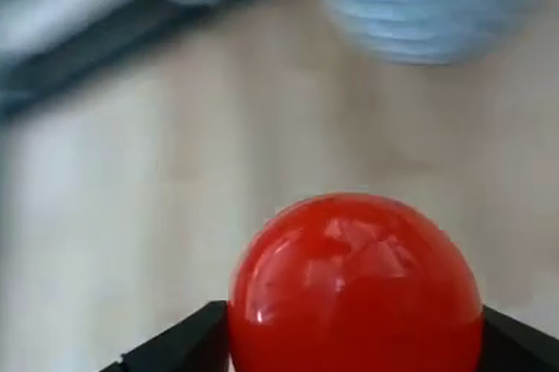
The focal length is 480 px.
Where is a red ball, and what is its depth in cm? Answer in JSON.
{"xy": [354, 309], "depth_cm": 8.3}
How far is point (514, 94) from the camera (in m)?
0.279
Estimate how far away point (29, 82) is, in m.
0.477
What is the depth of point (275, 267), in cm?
8.8
